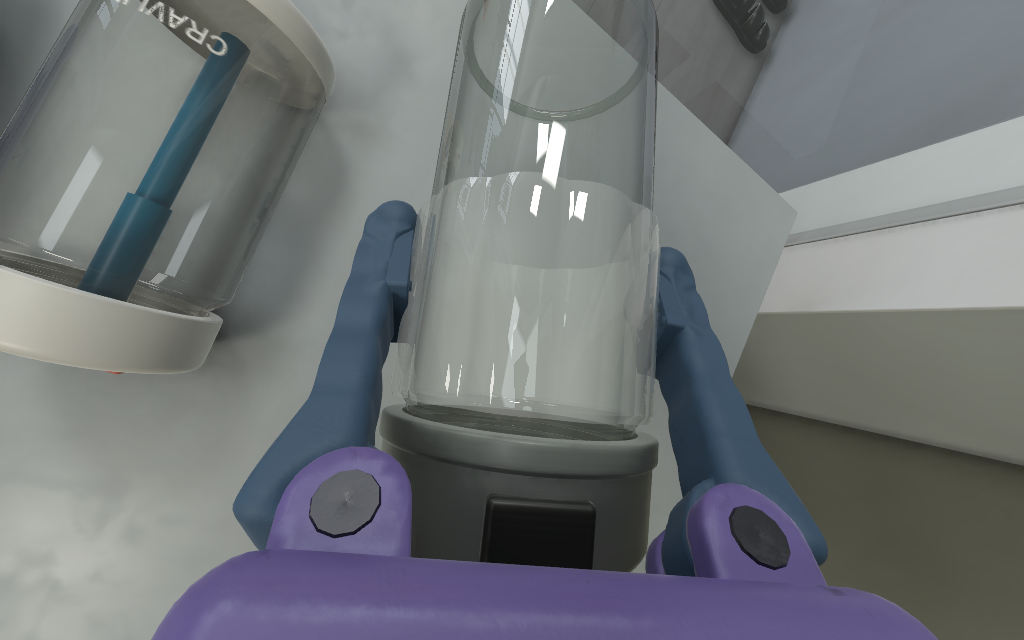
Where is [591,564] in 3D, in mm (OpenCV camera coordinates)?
(15, 47, 73)

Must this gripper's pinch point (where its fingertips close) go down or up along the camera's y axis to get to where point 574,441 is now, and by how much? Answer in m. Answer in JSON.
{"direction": "down", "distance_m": 0.046}

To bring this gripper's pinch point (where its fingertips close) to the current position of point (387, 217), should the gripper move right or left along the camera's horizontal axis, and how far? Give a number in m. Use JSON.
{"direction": "left", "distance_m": 0.043}

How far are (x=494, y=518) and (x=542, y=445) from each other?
0.02 metres

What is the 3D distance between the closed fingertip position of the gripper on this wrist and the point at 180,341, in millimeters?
132

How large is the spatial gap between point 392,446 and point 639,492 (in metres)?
0.06

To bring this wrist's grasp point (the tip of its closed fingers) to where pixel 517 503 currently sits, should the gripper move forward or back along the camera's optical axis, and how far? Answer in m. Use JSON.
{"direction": "back", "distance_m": 0.062}

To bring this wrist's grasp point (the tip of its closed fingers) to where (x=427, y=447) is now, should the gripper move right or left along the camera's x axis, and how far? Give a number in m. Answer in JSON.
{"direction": "left", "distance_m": 0.024}

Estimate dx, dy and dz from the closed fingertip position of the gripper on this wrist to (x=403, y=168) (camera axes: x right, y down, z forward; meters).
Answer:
(-0.069, -0.067, 0.084)

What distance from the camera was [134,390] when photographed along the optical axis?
177mm

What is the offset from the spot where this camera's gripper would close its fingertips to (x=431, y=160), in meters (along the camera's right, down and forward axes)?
(-0.054, -0.074, 0.090)

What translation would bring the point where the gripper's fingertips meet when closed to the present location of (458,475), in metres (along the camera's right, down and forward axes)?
(-0.017, 0.051, -0.057)

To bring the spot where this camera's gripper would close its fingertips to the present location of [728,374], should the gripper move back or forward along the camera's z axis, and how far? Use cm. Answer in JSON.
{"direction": "back", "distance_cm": 3.9}

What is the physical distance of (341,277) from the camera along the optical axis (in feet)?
0.68

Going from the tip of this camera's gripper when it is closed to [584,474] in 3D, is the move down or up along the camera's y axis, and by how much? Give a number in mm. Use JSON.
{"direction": "down", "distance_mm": 51}

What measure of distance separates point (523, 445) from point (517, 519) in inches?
0.53

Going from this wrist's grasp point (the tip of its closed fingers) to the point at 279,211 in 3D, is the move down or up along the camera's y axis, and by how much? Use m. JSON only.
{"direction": "up", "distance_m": 0.036}

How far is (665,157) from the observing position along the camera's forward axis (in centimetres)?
28.1

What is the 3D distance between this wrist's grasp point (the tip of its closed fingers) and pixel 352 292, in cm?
6.4

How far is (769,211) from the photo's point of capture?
317 mm
